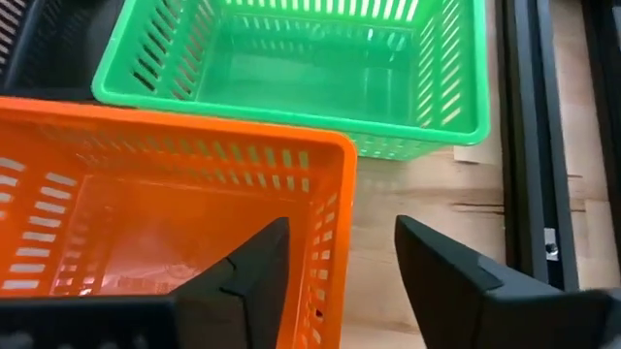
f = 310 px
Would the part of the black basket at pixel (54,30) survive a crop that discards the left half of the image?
no
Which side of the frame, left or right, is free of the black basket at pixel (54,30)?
right
